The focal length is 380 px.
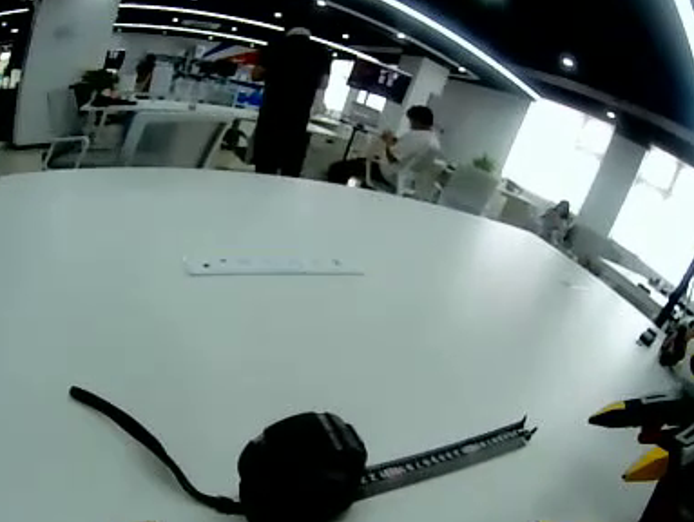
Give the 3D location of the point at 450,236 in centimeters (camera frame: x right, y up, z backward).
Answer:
(27.4, 7.2, -100.7)

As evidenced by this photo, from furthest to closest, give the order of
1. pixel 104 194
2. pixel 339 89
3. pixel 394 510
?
pixel 339 89, pixel 104 194, pixel 394 510

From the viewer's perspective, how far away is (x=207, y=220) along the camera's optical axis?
0.68 metres

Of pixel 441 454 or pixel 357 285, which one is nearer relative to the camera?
pixel 441 454

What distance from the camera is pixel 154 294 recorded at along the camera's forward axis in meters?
0.43

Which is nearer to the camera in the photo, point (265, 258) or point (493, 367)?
point (493, 367)

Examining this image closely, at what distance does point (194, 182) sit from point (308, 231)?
1.135 ft

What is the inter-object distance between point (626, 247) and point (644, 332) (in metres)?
4.45

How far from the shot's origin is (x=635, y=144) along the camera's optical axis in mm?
4155

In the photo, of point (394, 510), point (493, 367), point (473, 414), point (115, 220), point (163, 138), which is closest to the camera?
point (394, 510)

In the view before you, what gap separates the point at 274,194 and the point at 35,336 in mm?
659

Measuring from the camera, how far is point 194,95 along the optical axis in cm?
434.9

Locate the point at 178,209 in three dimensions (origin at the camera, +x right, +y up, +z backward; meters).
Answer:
(-0.322, 0.111, -0.690)

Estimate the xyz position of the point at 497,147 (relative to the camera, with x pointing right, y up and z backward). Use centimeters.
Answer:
(242.7, 197.8, -586.1)

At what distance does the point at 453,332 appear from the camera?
21.28 inches

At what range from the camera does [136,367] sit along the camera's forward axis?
319 millimetres

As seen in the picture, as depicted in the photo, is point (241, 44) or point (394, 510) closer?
point (394, 510)

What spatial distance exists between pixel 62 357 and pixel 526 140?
646.7 centimetres

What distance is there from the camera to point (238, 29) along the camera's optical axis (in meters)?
5.46

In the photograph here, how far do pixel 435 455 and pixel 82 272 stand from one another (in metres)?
0.48

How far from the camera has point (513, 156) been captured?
5.71 metres

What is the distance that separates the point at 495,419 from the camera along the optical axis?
0.39 meters

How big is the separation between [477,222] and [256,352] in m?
1.09
